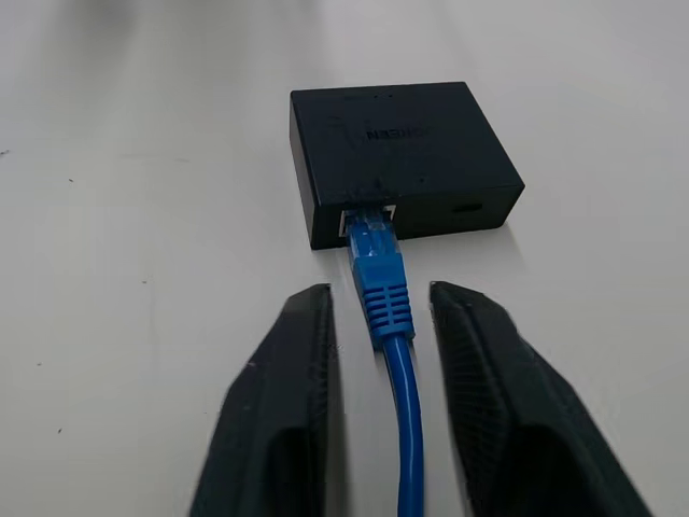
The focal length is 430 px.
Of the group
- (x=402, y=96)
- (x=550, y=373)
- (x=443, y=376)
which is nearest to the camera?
(x=550, y=373)

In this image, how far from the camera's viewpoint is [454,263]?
0.389 feet

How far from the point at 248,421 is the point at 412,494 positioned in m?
0.04

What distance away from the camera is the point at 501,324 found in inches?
2.91

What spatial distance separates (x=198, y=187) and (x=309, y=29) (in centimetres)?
10.5

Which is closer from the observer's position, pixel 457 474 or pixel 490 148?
pixel 457 474

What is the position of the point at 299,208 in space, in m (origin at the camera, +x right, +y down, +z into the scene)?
(-0.012, -0.015, 0.126)

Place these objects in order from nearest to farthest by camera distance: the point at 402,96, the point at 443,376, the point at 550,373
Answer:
1. the point at 550,373
2. the point at 443,376
3. the point at 402,96

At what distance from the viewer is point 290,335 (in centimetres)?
7.3

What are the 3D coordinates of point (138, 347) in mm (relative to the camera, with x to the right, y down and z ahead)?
(-47, 21, 100)

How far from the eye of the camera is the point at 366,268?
0.10 metres

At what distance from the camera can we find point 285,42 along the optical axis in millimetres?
180

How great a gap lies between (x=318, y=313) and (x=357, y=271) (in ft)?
0.09

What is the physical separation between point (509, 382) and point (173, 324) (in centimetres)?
7.7

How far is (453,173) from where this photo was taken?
4.44 inches

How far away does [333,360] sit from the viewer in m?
0.10

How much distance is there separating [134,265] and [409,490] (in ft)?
0.28

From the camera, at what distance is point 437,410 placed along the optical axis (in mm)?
93

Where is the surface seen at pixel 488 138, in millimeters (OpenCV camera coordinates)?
(43, -35, 122)

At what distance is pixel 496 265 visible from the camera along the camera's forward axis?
0.12 meters

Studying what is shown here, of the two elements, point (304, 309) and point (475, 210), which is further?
point (475, 210)

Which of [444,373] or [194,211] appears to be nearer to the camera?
[444,373]

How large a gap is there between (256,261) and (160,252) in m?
0.03
